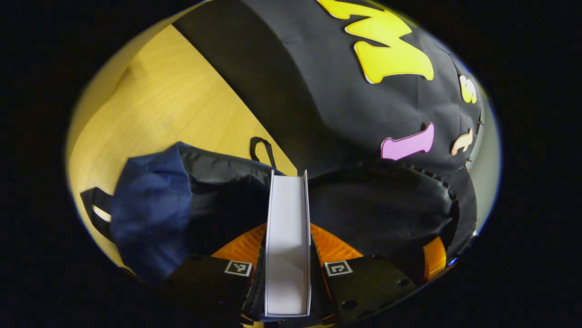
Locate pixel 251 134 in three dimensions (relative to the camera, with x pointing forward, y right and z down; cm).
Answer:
(36.9, -10.2, -9.6)

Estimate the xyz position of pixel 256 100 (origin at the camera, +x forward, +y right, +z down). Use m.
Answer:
(0.359, -0.094, -0.208)

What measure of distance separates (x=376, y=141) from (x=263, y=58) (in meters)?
0.46

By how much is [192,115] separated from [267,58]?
0.22 meters

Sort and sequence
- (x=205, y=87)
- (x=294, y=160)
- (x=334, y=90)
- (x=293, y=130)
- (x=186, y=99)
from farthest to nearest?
(x=294, y=160) > (x=293, y=130) > (x=334, y=90) > (x=205, y=87) > (x=186, y=99)

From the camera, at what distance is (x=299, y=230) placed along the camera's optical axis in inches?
4.40

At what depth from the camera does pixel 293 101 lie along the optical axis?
1.175ft

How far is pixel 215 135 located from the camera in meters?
0.25

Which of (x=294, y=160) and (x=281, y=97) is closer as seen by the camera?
(x=281, y=97)

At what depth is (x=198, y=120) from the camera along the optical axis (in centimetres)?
21.2

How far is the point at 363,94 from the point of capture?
0.32m

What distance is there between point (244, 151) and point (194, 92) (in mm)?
193

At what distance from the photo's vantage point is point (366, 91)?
0.30 m

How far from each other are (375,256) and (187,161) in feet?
0.69

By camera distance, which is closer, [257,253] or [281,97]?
[257,253]

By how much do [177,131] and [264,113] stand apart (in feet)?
0.91

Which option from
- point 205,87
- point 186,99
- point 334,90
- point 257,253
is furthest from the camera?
point 334,90

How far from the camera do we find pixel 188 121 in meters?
0.19

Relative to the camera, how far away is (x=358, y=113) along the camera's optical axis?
1.219 feet

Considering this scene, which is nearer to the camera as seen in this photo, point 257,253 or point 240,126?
point 257,253

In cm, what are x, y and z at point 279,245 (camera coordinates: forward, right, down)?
(10.2, -0.8, 7.4)

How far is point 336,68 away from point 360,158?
0.36 metres

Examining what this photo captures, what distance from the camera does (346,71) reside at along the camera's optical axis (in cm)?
26.7
